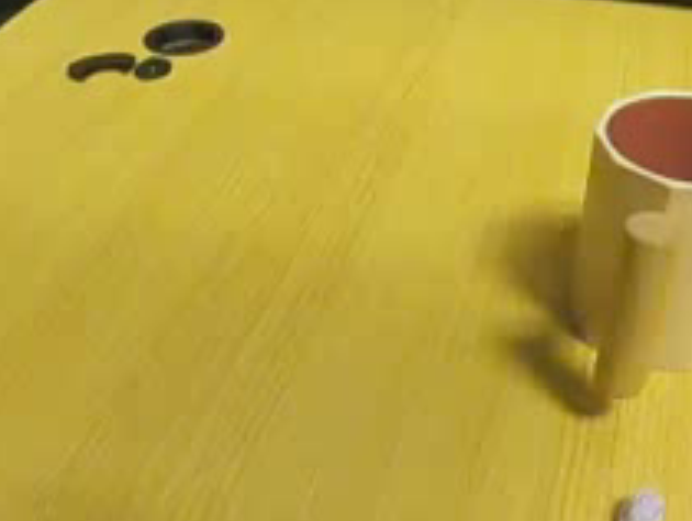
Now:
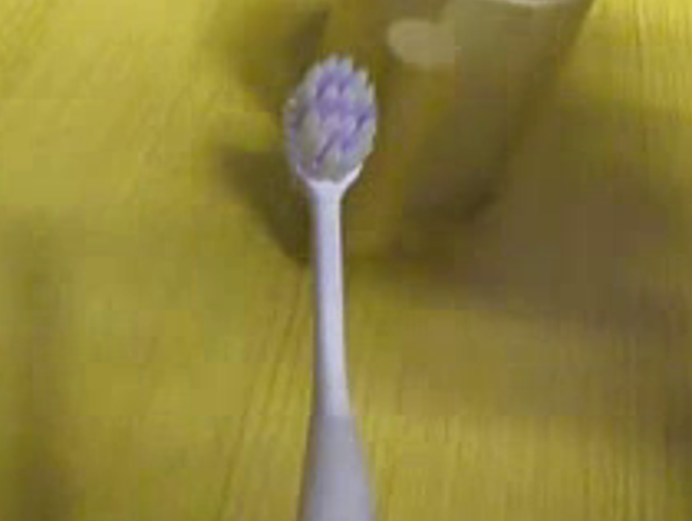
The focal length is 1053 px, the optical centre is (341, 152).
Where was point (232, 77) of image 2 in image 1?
[504, 283]
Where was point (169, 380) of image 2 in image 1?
[493, 512]
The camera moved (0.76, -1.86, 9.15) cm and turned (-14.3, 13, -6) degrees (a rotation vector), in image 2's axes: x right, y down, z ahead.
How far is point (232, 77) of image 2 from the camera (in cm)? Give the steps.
Same point in image 1: (504, 283)
Lens distortion: too large to triangulate
Estimated depth ≈ 37.5 cm
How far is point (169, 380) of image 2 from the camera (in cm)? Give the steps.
Same point in image 1: (493, 512)
Lens distortion: too large to triangulate
Estimated depth ≈ 28.0 cm
